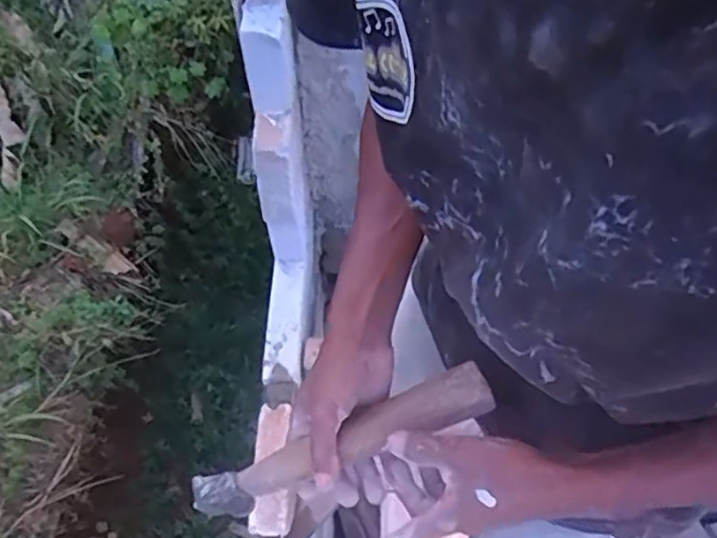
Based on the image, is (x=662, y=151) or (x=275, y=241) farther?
(x=275, y=241)

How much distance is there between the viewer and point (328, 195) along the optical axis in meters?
1.81

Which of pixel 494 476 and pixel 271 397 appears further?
pixel 271 397

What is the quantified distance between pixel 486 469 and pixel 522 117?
0.936 ft

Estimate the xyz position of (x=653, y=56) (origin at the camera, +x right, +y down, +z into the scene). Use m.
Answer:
(0.085, -0.061, 0.184)

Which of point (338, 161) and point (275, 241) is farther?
point (338, 161)

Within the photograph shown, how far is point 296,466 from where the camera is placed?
0.53 meters

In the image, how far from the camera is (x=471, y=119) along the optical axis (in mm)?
290

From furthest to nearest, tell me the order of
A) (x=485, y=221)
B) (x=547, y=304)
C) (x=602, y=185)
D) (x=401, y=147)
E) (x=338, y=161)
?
(x=338, y=161) > (x=401, y=147) > (x=485, y=221) > (x=547, y=304) > (x=602, y=185)

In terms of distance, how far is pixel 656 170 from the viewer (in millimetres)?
209

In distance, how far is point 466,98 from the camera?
0.920ft

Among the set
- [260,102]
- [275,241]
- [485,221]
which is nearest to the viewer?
[485,221]

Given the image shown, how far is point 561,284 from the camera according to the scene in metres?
0.28

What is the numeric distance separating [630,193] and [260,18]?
109.3 cm

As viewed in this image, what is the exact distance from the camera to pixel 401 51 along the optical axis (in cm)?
33.0

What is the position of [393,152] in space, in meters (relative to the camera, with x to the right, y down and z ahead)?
(0.022, -0.074, 0.411)

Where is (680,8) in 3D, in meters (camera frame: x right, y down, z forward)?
(0.086, -0.070, 0.171)

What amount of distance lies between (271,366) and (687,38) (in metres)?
1.37

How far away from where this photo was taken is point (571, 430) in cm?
50.6

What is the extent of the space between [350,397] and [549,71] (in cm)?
34.3

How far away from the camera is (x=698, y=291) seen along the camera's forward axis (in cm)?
23.6

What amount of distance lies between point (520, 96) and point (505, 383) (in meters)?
0.33

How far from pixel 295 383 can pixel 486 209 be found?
3.802 ft
